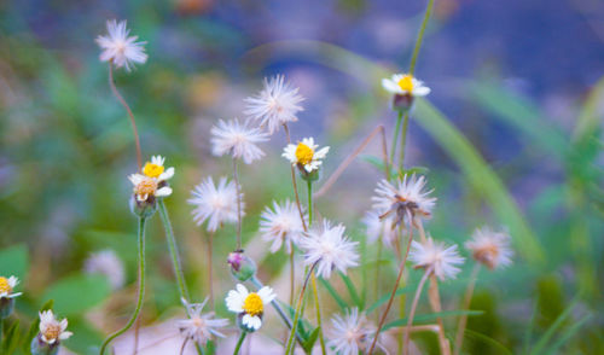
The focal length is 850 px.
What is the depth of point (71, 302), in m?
0.373
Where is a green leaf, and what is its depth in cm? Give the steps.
Position in the image: (431, 316)
Endpoints: (384, 326), (483, 312)
Span in pixels = sqrt((483 - 384)^2 + (326 - 312)^2) = 100 px
Real span ≈ 3.7 cm
Distance = focal length * real span / span in pixels = 850 * 3.7 / 100 = 31.4 cm
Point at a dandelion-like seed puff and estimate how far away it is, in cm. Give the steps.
Position in the image: (274, 104)
Endpoints: (253, 118), (297, 88)
Span in pixels = sqrt((297 - 253)^2 + (118 - 88)^2) = 53 px
Real span ≈ 1.9 cm
Distance = focal length * real span / span in pixels = 850 * 1.9 / 53 = 30.5 cm
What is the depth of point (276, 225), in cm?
30.4
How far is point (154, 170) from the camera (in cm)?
29.0
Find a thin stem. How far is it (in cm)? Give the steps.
Position in the image: (292, 179)
Endpoints: (285, 123), (290, 302)
Span in pixels = sqrt((290 - 285)^2 + (302 - 123)^2) = 179 px
Real span ≈ 6.3 cm
Distance = focal length * real span / span in pixels = 850 * 6.3 / 179 = 29.9 cm
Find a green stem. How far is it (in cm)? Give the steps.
Position in the image: (173, 249)
Endpoints: (160, 198), (185, 298)
Span in pixels = sqrt((185 - 160)^2 + (298 - 198)^2) = 103 px
Real span ≈ 3.6 cm
Distance = focal length * real span / span in pixels = 850 * 3.6 / 103 = 29.7 cm
